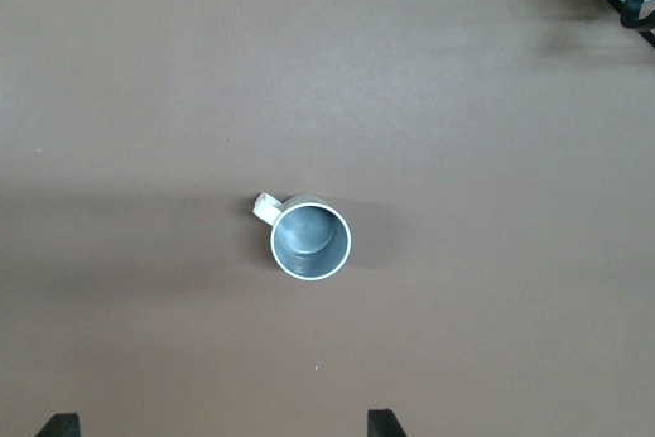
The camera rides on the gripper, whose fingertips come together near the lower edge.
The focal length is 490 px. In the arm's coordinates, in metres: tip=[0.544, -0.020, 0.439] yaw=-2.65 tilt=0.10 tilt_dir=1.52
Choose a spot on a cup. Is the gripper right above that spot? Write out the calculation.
Cup: at (312, 240)
Where the gripper would land: (264, 216)
Gap right in the image ≈ 0.058 m
Gap up in the image ≈ -0.028 m
Image right, in the arm's axes = (cos(yaw), sin(yaw)) = (cos(-2.65), sin(-2.65)) = (-0.882, -0.472)
Image up, in the arm's axes = (-sin(yaw), cos(yaw)) = (0.472, -0.882)
Move = gap right × image right + gap up × image up = 0.058 × (-0.882, -0.472) + (-0.028) × (0.472, -0.882) = (-0.064, -0.003) m
New position = tip + move = (0.544, -0.020) + (-0.064, -0.003) = (0.480, -0.023) m
Length of the move = √((-0.064)² + (-0.003)²) = 0.064 m
Lined up (within 0.02 m)? 0.064 ≥ 0.02, so no
